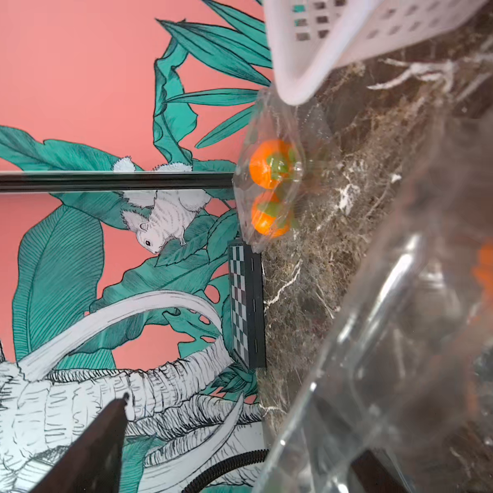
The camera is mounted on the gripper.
Along its own axes, the gripper should go toward the orange near [274, 155] by 68 millimetres to the right and 39 millimetres up.
Distance from the fingertips to the white basket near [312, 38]: 214 millimetres.
Projected onto the approach axis, the distance from the fingertips to the orange near [274, 155] comes to 280 millimetres.
